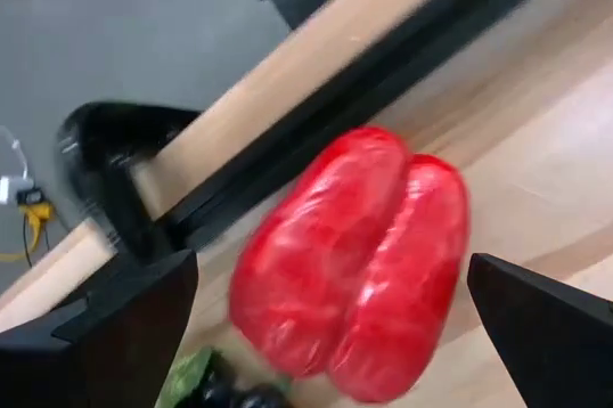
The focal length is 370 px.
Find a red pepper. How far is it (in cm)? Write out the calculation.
Pixel: (344, 280)
Endpoints: (310, 373), (399, 140)
Apparent size = sqrt((399 - 310)^2 + (373 - 140)^2) = 249 px
Physical size: about 7.7 cm
Depth = focal length * physical size / apparent size = 370 * 7.7 / 249 = 11.4 cm
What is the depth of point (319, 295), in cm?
11.1
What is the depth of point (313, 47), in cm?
13.4
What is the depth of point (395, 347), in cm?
11.3
